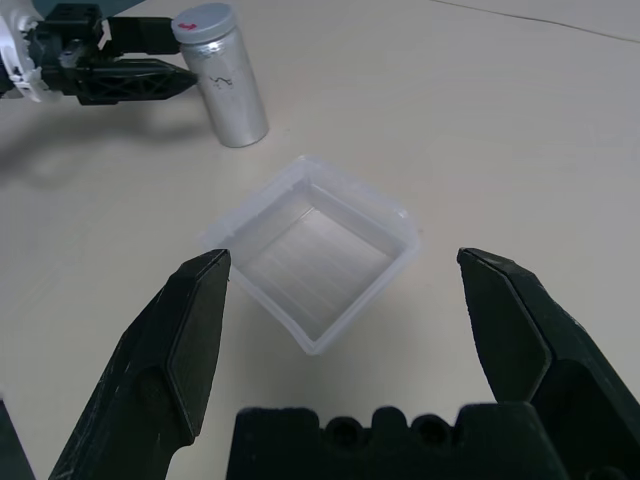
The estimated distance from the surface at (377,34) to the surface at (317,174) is 27.3cm.
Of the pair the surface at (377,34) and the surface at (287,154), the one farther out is the surface at (377,34).
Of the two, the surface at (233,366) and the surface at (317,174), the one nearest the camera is the surface at (233,366).
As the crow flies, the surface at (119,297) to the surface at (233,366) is 11.3cm.
